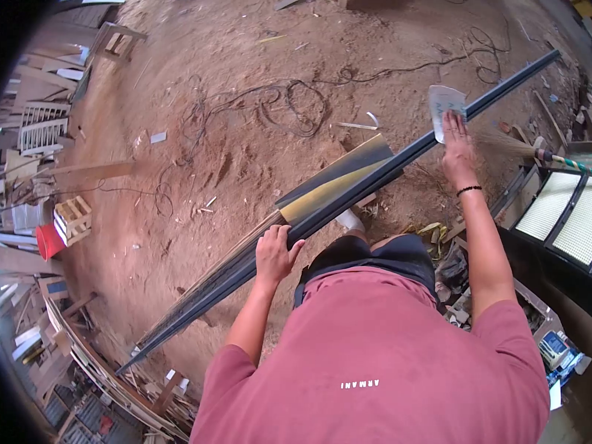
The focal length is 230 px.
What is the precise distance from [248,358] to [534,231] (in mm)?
1313

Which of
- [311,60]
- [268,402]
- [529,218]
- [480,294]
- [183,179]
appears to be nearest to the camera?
[268,402]

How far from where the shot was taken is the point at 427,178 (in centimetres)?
122.0

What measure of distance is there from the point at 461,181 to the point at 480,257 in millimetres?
175

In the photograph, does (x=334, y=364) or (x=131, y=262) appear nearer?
(x=334, y=364)

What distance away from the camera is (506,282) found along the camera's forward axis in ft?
0.878

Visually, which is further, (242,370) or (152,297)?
(152,297)

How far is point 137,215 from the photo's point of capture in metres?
1.597

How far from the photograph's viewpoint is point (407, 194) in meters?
1.263

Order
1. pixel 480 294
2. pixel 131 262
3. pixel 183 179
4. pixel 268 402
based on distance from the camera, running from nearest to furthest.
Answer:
1. pixel 268 402
2. pixel 480 294
3. pixel 183 179
4. pixel 131 262

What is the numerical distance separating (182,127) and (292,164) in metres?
0.830

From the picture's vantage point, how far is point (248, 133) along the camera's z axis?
1.300 m

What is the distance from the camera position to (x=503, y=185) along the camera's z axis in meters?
1.082

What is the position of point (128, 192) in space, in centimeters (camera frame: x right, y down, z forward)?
(-144.7, -25.8, 155.1)

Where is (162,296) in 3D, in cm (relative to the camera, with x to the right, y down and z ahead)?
(-126.5, 66.6, 176.6)

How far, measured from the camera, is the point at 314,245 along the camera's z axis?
1.442 meters

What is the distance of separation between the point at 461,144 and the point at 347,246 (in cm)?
50.2

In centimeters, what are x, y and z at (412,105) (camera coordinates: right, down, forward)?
(67.9, -71.8, 111.7)

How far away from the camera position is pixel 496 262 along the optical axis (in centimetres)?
30.3

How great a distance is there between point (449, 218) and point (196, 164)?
1.702 metres

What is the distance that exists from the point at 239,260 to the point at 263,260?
182mm

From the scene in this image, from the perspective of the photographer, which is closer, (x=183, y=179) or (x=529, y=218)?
(x=529, y=218)

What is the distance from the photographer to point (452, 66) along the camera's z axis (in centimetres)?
93.8
